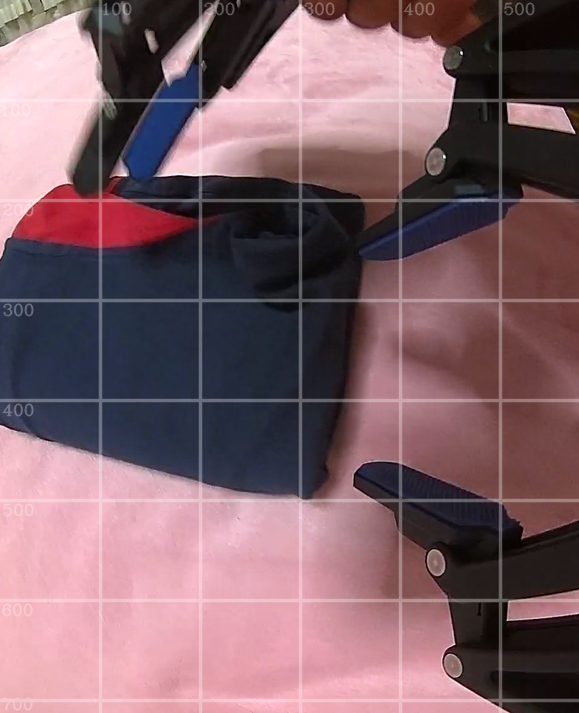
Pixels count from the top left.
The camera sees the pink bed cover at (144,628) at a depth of 0.171 m.
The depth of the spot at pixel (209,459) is 0.185 m.
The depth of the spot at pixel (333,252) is 0.203 m.
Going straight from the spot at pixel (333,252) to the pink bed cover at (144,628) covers 0.242 m.
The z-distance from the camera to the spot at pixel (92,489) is 0.198 m.
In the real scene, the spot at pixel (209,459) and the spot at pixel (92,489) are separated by 0.083 m, point to point.
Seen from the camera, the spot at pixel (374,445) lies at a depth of 0.203 m.
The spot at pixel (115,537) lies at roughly 0.189 m from the camera.
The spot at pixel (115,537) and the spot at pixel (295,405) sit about 0.130 m from each other.
